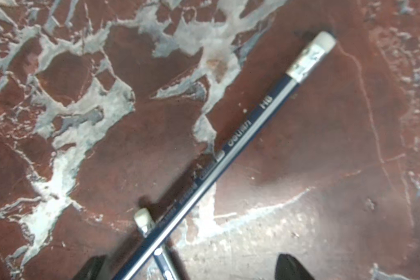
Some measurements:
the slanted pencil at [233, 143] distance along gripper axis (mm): 35
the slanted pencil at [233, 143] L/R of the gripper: right
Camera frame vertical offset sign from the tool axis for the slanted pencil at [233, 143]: up
